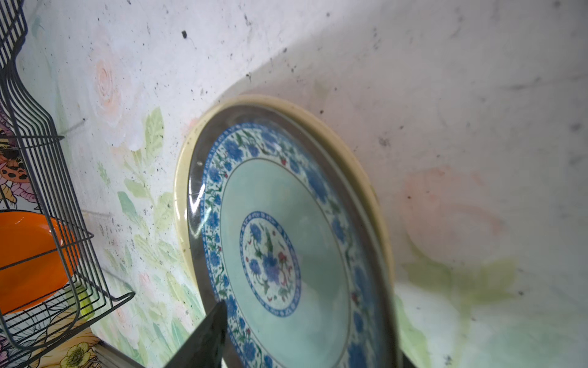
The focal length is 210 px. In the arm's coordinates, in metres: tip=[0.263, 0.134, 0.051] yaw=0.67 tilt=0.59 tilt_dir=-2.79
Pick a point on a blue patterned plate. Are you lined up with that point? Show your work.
Blue patterned plate: pixel (284, 246)
Where the gripper would land: (320, 265)
Error right in the image ≈ -0.019 m
Error up in the image ≈ 0.013 m
Image right, in the arm's axes = (cos(yaw), sin(yaw)) = (cos(0.67), sin(0.67)) = (0.784, 0.621)
Image up, in the arm's axes = (-sin(yaw), cos(yaw)) = (-0.621, 0.784)
Move = error right · image right + error up · image up = -0.019 · (0.784, 0.621) + 0.013 · (-0.621, 0.784) = (-0.023, -0.002) m
Goal = tip + move = (0.263, 0.134) + (-0.023, -0.002) = (0.240, 0.132) m
Distance to move = √((-0.023)² + (-0.002)²) = 0.023 m
Lined up (within 0.02 m)? 0.023 ≥ 0.02, so no
